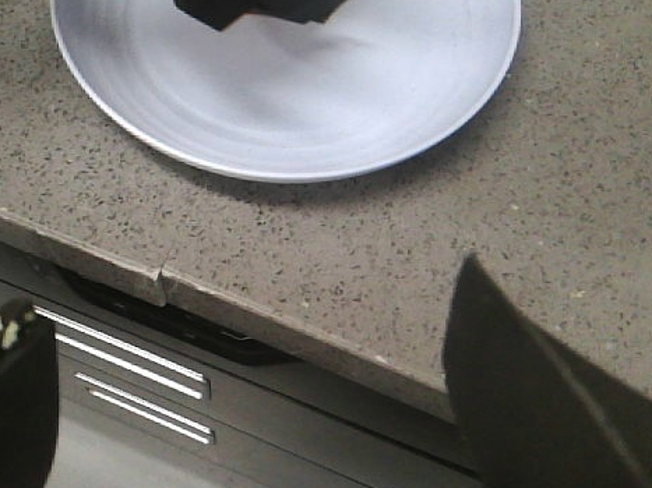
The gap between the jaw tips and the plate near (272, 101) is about 8.9 inches.
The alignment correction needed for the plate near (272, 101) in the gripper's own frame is 0.6 inches to the right and 0.8 inches down.
